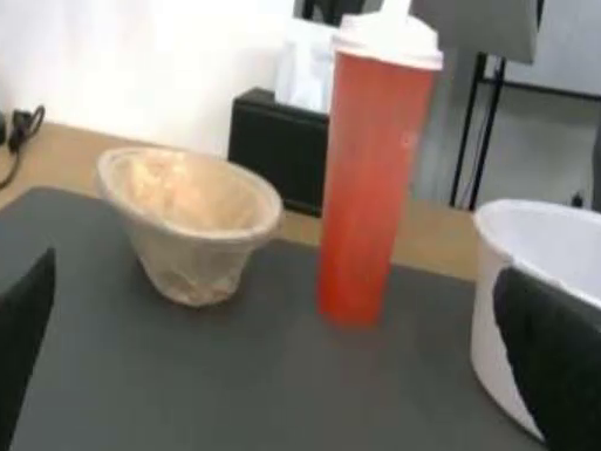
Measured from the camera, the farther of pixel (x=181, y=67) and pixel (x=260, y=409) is pixel (x=181, y=67).
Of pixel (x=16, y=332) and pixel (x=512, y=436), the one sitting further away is pixel (x=512, y=436).
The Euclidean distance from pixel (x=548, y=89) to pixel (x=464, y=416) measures 304 centimetres.
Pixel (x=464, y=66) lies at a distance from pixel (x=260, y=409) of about 323 centimetres.
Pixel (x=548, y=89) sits 315 centimetres from the camera.
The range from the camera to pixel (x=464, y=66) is 337 centimetres.
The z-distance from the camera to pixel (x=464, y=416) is 41 centimetres.
